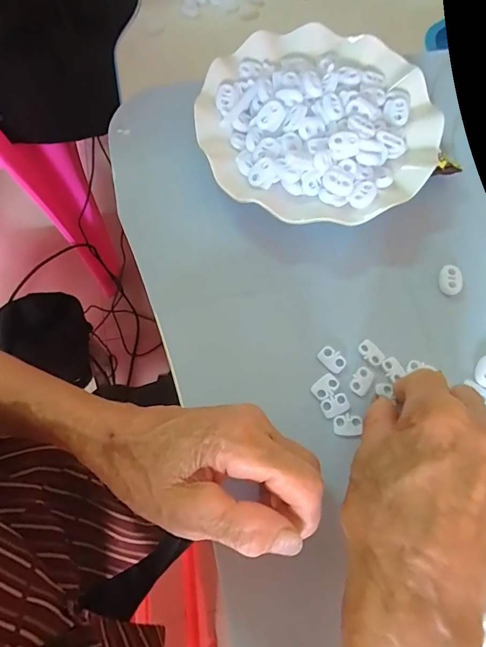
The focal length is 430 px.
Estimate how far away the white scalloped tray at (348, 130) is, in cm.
32.2
